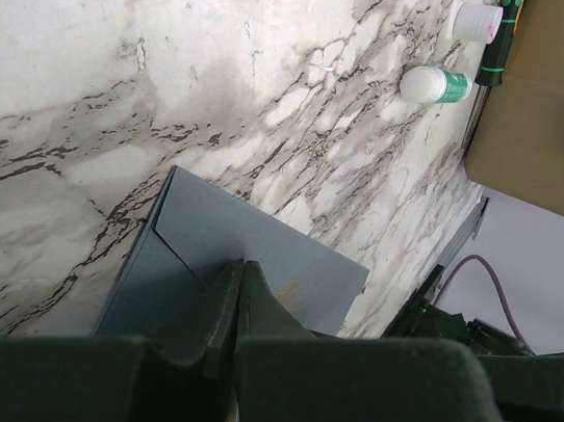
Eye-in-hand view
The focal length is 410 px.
Operator: Distance between the green label located at [457, 80] and the envelope located at [200, 228] please
I need it in m.
Robot: 0.182 m
Operator: How far off is the green label located at [457, 80] from whoever took this picture? I need it in m.
Robot: 0.227 m
Operator: Tell me how wide the white cap located at [478, 21] is. I need it in m.
Robot: 0.024 m
Operator: For this image, determine the depth of the white cap located at [478, 21]. I need it in m.
Robot: 0.233 m
Operator: Find the distance between the envelope and the camera. I need it in m.
Robot: 0.127 m
